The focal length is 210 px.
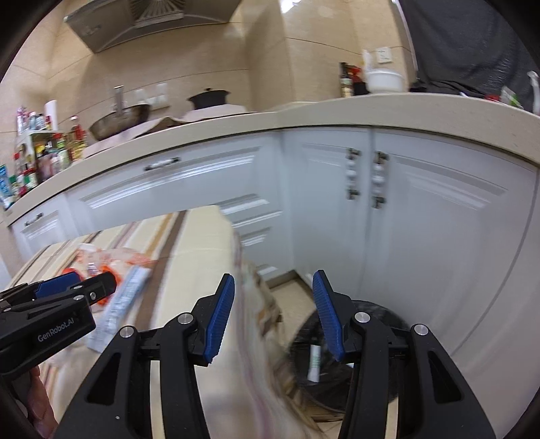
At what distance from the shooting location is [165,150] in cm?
54.5

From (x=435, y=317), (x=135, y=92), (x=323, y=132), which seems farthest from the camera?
(x=135, y=92)

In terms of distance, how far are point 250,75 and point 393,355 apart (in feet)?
4.445

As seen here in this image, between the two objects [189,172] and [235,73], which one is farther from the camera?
[235,73]

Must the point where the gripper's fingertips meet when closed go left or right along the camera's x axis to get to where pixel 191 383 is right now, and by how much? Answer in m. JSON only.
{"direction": "left", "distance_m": 0.026}

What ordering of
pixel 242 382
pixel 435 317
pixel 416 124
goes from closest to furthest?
pixel 242 382 → pixel 416 124 → pixel 435 317

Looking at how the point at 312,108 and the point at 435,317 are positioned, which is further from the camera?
the point at 312,108

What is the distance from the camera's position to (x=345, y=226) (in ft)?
1.764

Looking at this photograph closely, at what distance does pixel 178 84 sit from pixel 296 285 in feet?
4.242

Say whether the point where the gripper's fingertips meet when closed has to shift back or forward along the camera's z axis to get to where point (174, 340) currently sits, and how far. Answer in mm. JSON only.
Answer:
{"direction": "back", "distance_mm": 67}

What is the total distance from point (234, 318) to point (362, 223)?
0.384 m

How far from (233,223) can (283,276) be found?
1.312 ft

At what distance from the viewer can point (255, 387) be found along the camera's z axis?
0.561ft

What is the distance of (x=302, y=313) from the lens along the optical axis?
86.1cm

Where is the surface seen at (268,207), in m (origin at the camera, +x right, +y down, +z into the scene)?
(-0.017, -0.075, 0.792)

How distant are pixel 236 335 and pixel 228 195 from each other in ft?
1.880

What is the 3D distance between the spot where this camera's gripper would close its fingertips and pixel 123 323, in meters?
0.190

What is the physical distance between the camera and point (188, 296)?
0.700ft

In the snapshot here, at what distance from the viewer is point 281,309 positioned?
0.898 metres

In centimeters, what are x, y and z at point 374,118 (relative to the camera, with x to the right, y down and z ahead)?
(18.6, -19.9, 30.8)

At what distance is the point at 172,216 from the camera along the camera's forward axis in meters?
0.456

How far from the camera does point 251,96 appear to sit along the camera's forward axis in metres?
1.084

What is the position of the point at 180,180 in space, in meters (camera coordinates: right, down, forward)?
(-0.299, -0.149, 0.609)

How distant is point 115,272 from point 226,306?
0.746ft

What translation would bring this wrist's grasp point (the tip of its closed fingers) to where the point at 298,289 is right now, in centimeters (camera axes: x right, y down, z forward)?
(12.8, 27.2, 86.6)

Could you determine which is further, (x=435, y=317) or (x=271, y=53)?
(x=271, y=53)

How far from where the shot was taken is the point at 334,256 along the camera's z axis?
628 millimetres
